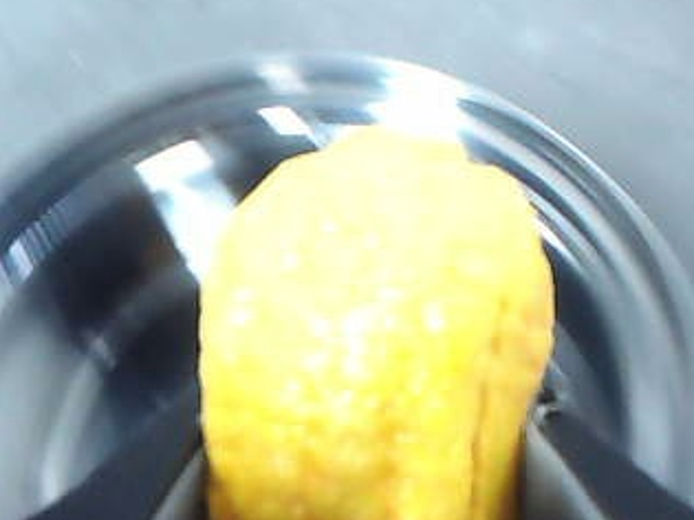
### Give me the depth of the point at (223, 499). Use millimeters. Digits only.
104

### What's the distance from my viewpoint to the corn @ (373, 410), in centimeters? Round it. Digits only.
10

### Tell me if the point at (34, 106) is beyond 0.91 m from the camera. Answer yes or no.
no

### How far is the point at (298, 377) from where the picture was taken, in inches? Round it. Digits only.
4

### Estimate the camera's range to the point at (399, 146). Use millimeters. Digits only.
119

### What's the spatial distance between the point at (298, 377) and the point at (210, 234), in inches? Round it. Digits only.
10

